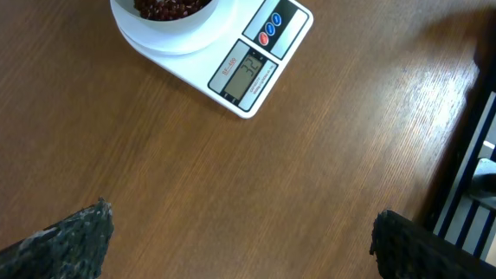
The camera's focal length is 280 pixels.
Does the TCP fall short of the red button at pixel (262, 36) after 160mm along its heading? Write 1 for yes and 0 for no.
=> 1
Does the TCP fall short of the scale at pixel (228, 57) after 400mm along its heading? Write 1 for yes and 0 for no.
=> 0
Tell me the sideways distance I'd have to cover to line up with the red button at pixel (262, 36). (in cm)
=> right: 1.8
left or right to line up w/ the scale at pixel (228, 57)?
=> left
